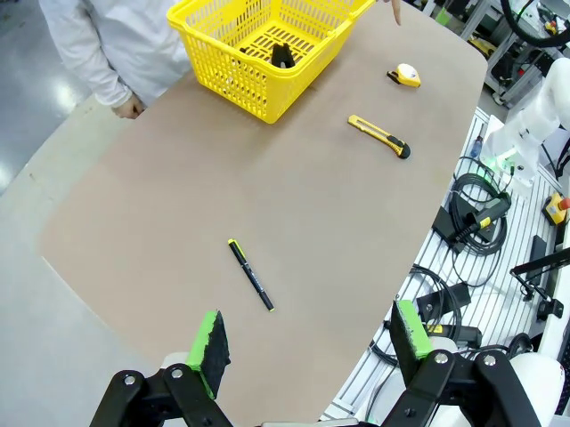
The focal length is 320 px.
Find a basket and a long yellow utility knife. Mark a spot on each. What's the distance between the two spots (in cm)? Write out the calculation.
Basket: at (230, 36), depth ≈ 59.6 cm
Long yellow utility knife: at (396, 144), depth ≈ 62.5 cm
Difference in the image plane ≈ 42.3 cm
Depth difference = 62.5 − 59.6 = 2.9 cm
Straight-line distance = √(difference in the image plane² + depth difference²) = √(42.3² + 2.9²) = 42.4 cm
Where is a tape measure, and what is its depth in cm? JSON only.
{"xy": [406, 76], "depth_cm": 68.3}
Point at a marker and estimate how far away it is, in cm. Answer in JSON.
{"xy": [234, 246], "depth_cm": 51.9}
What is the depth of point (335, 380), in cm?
48.8
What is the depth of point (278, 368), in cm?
48.2
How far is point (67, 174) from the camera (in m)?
1.464
